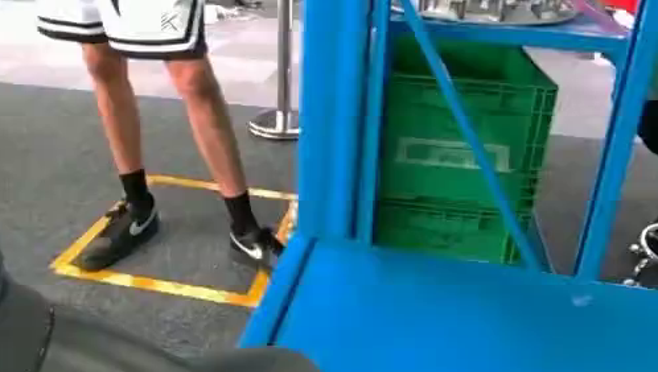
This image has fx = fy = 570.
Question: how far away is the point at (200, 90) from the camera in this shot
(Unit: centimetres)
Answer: Roughly 129.7 centimetres

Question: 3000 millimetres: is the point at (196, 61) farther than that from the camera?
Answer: Nope

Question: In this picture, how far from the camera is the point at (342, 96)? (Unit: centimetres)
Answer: Roughly 26.4 centimetres

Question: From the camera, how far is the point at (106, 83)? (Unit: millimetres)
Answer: Roughly 1368 millimetres

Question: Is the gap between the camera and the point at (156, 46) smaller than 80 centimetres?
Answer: Nope

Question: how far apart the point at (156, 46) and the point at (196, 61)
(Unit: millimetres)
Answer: Roughly 91 millimetres

